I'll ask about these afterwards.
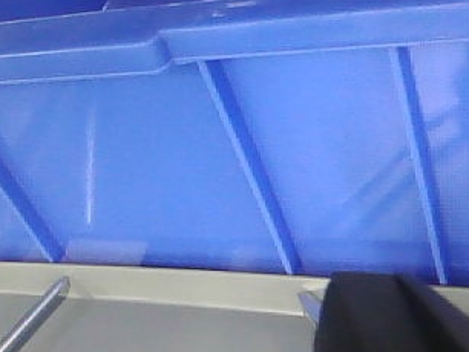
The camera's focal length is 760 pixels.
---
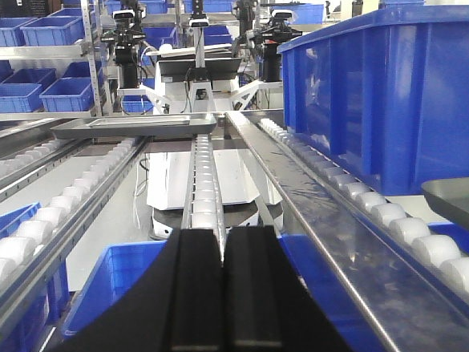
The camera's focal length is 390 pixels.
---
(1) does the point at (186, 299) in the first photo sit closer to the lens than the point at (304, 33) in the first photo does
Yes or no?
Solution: No.
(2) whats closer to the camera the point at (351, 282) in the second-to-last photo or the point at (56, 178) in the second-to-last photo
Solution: The point at (351, 282) in the second-to-last photo.
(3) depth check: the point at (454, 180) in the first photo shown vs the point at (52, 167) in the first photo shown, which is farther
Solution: The point at (52, 167) in the first photo shown is deeper.
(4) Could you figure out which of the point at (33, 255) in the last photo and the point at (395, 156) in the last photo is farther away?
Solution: That's the point at (395, 156) in the last photo.
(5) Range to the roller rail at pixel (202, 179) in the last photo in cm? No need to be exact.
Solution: Depth: 47 cm.
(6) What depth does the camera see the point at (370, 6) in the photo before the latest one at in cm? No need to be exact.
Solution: Depth: 22 cm.
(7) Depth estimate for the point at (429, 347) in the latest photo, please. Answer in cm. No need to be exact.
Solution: About 18 cm.
